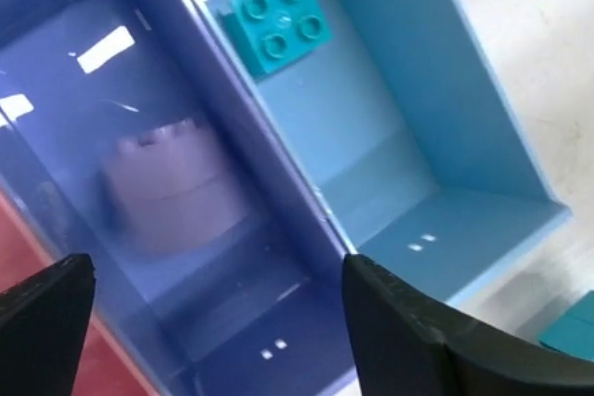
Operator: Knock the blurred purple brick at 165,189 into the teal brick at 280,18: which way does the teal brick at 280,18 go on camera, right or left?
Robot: right
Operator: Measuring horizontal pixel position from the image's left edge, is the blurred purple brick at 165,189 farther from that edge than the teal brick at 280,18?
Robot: no
